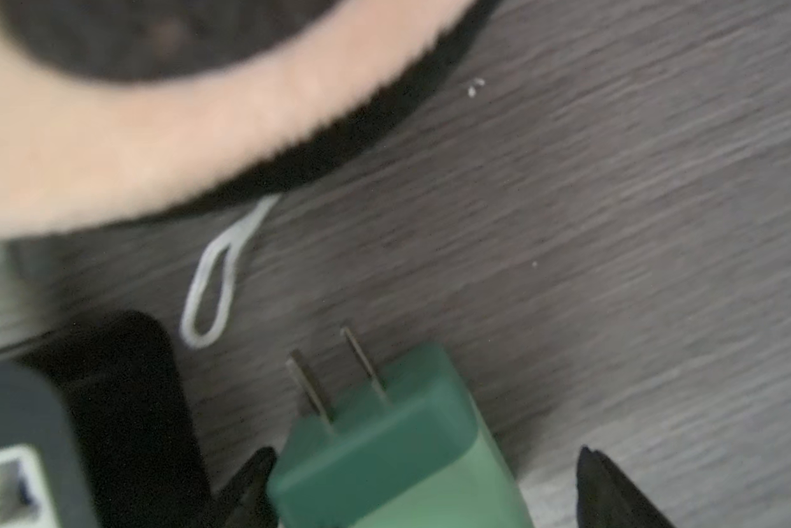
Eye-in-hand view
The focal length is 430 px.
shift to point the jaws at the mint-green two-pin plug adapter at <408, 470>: Left by 0.6 centimeters, then up by 1.3 centimeters
